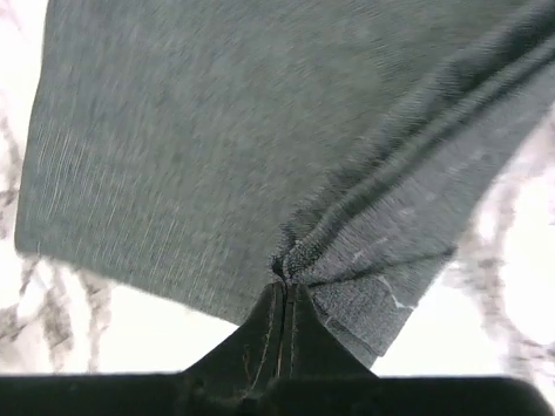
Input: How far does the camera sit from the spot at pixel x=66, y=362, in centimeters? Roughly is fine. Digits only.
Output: 24
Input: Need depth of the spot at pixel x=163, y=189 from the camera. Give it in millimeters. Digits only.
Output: 201
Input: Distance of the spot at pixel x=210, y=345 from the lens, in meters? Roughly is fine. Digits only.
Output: 0.22
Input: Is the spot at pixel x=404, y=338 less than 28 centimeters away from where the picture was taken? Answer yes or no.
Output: yes
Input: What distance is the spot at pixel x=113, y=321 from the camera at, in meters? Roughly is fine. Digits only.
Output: 0.23
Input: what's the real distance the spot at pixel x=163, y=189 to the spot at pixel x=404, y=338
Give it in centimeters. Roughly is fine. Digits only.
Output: 13
